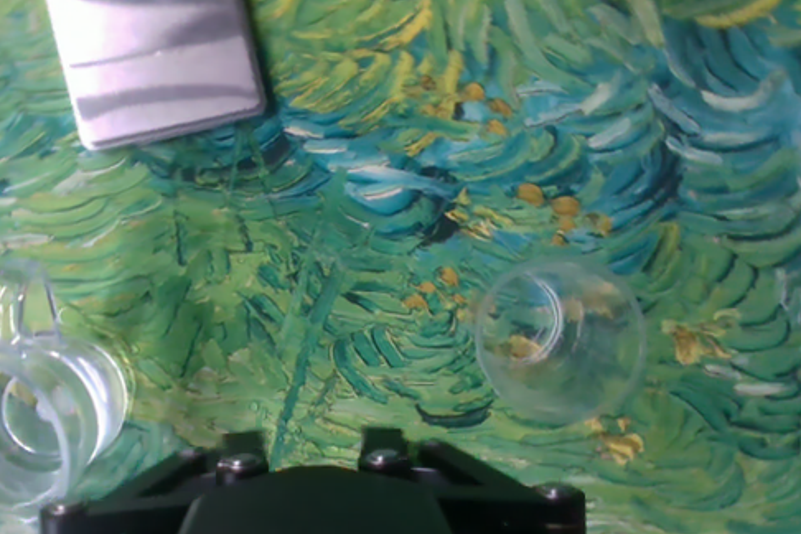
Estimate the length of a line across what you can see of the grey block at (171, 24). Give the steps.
Physical size ≈ 10.8 cm
Edges: (57, 52), (247, 7)
Size in pixels = √((247 − 57)² + (52 − 7)²) = 195 px
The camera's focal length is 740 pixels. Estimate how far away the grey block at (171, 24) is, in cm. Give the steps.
Distance from the camera = focal length × physical size / size in pixels = 740 × 10.8 / 195 = 41.0 cm
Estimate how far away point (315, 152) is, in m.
0.428
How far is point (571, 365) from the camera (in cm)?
42.6
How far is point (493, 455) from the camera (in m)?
0.426
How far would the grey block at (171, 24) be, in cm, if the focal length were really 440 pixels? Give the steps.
Distance from the camera = focal length × physical size / size in pixels = 440 × 10.8 / 195 = 24.4 cm
